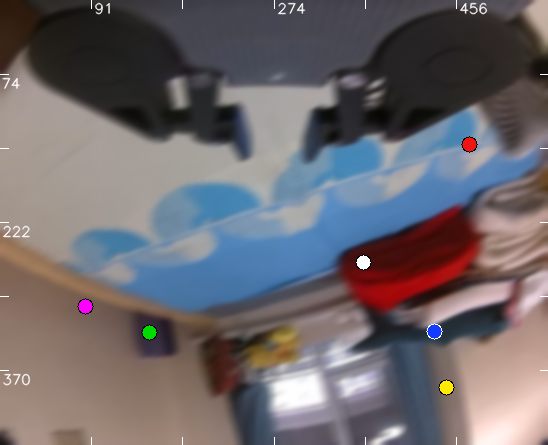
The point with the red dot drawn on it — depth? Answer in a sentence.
The depth of the point with the red dot drawn on it is 52.2 centimeters.

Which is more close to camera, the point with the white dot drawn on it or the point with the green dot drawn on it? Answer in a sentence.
Of the point with the white dot drawn on it and the point with the green dot drawn on it, the camera is closer to the point with the white dot drawn on it.

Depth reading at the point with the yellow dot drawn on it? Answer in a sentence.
Seen from the camera, the point with the yellow dot drawn on it lies at a depth of 110.4 centimeters.

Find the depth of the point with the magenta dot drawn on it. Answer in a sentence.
The distance from the camera to the point with the magenta dot drawn on it is 92.1 centimeters.

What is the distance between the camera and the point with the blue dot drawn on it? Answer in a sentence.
Along the camera's viewing axis, the point with the blue dot drawn on it is 85.4 centimeters out.

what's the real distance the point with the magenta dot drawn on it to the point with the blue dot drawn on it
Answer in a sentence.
The Euclidean distance from the point with the magenta dot drawn on it to the point with the blue dot drawn on it measures 158.7 centimeters.

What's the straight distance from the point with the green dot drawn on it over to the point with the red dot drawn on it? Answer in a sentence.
The point with the green dot drawn on it and the point with the red dot drawn on it sit about 161.3 centimeters from each other.

